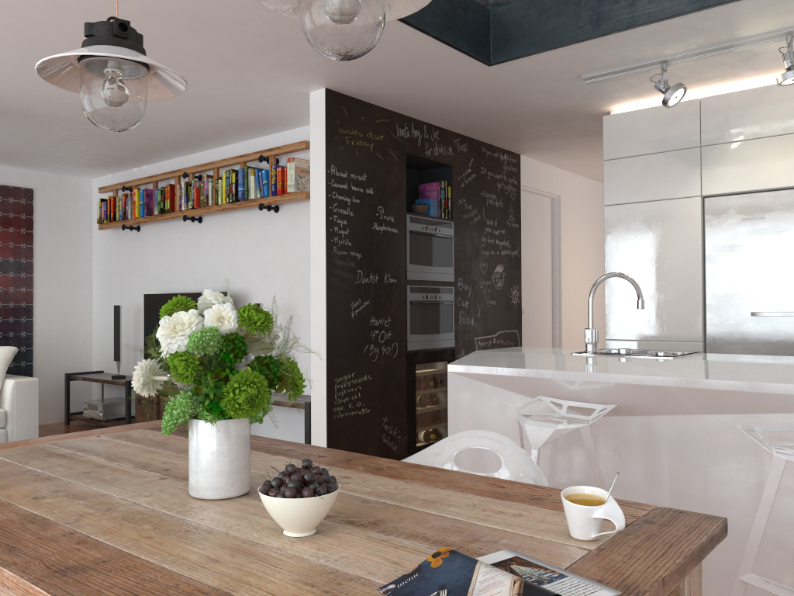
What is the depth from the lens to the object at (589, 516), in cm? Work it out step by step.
Opposite edges: (564, 512), (623, 513)
True span across the view ~ 10.1 cm
Span in the image = sqrt((623 - 564)**2 + (513 - 512)**2) = 59 px
Focal length ~ 690 px
Depth = focal length * true span / span in the image = 690 * 10.1 / 59 = 118.1 cm
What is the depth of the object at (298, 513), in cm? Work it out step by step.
Opposite edges: (259, 495), (340, 490)
True span across the view ~ 14.6 cm
Span in the image = sqrt((340 - 259)**2 + (495 - 490)**2) = 81 px
Depth = focal length * true span / span in the image = 690 * 14.6 / 81 = 124.4 cm
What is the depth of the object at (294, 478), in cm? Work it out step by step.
Opposite edges: (259, 487), (338, 487)
True span across the view ~ 14.2 cm
Span in the image = 338 - 259 = 79 px
Depth = focal length * true span / span in the image = 690 * 14.2 / 79 = 124.0 cm
